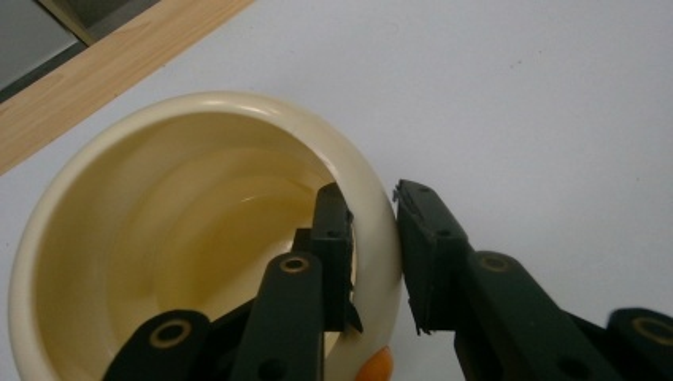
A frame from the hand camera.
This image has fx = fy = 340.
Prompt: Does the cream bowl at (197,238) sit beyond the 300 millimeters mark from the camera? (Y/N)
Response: N

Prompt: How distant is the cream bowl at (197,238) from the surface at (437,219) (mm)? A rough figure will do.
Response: 128 millimeters

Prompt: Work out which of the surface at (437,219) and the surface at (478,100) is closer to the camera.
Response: the surface at (437,219)

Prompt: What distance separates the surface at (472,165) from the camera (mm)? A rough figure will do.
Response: 191 millimeters

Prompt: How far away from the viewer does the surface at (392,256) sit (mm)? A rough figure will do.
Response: 92 millimeters

